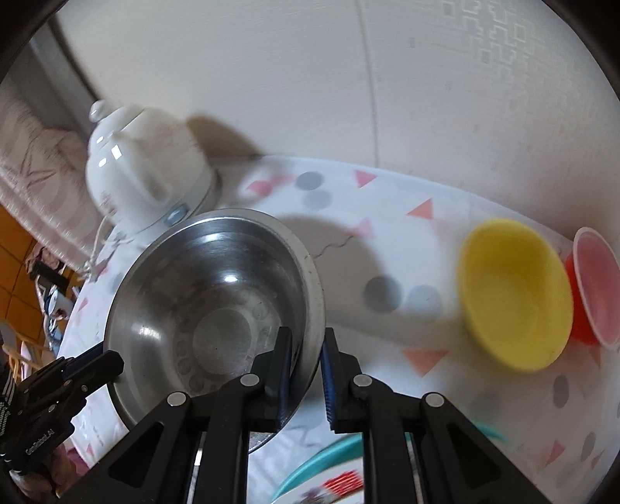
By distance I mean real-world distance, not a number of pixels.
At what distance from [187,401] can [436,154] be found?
27.1cm

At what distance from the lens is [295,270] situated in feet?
0.436

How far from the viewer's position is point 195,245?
0.173 m

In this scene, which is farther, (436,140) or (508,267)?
(436,140)

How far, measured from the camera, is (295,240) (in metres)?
0.139

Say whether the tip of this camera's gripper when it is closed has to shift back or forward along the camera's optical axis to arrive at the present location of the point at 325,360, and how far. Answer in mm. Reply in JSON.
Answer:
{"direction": "back", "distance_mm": 32}

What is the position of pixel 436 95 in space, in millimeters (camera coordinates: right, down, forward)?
(114, -151, 144)

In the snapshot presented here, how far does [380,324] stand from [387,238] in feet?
0.251

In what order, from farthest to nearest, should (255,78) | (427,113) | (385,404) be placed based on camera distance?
(255,78) → (427,113) → (385,404)

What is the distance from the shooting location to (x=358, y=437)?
124 millimetres

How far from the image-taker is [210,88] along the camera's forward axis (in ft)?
0.682

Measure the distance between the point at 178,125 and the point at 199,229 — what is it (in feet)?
0.478

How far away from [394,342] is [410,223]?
109 millimetres

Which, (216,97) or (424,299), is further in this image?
(216,97)

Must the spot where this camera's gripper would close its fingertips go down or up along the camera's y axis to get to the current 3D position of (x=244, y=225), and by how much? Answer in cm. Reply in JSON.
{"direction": "up", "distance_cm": 6.6}

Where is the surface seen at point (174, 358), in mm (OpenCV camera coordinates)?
(-108, 73, 166)

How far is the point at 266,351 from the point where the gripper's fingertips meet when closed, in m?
0.047

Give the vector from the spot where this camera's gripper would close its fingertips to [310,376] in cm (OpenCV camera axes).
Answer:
(0.1, 1.4, -2.5)

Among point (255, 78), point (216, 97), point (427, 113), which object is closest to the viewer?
point (427, 113)

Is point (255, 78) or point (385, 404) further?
point (255, 78)

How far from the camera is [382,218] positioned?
0.209 m

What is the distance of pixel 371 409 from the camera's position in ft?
0.209

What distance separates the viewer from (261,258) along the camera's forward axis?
0.535 ft

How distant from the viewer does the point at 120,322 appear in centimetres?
14.6

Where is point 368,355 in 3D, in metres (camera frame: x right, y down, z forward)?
(0.044, 0.060, 0.156)

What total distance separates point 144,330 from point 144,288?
0.036 meters

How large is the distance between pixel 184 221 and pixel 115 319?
9.9 centimetres
